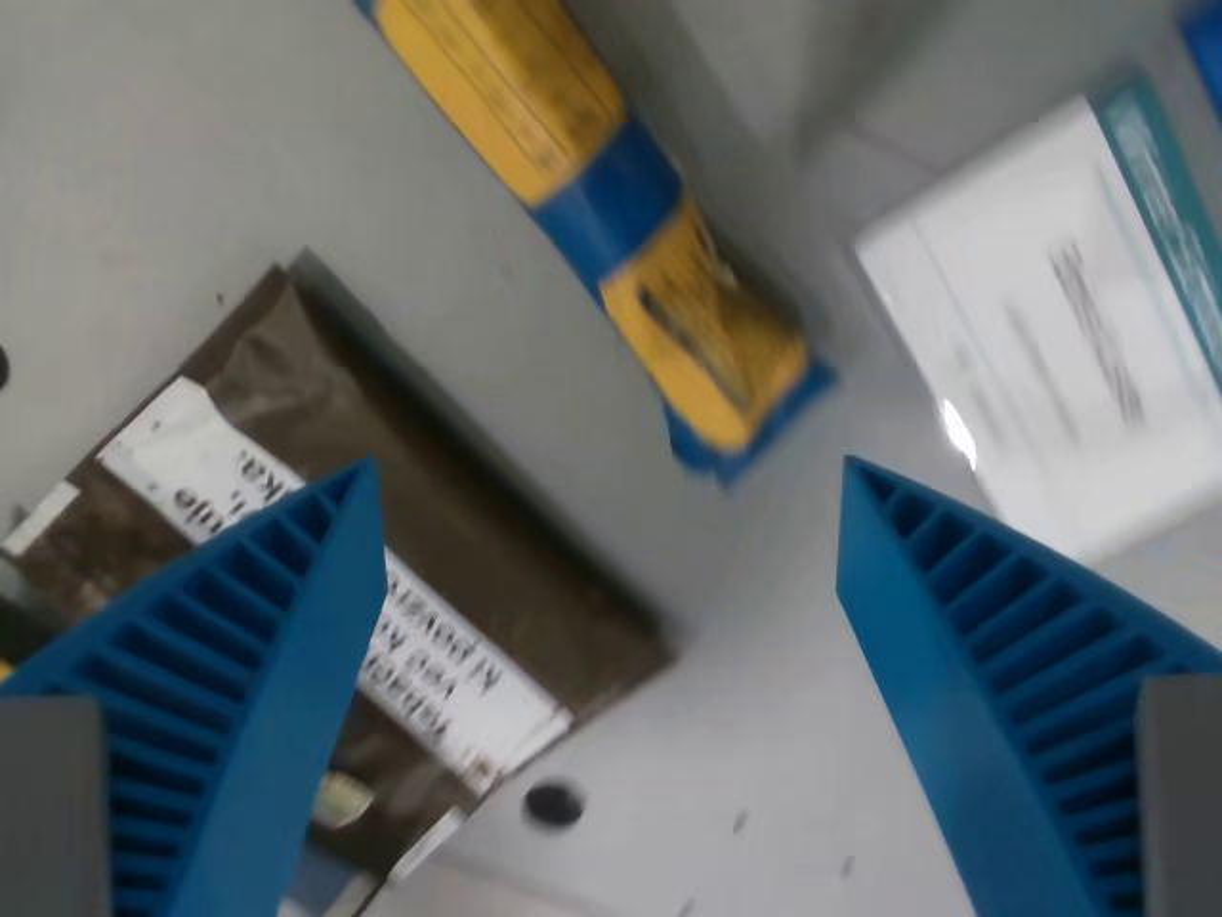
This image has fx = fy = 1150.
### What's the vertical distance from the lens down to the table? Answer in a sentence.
The camera is at 277 mm.

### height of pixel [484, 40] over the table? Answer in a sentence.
It's 34 mm up.

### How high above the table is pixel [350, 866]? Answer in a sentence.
Its height is 25 mm.

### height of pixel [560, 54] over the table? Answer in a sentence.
It's 30 mm up.

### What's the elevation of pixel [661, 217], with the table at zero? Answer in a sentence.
Its height is 30 mm.

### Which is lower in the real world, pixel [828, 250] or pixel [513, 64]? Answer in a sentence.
It's pixel [828, 250].

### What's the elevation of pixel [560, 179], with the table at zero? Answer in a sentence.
It's 32 mm up.

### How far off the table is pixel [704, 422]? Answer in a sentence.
It's 28 mm up.

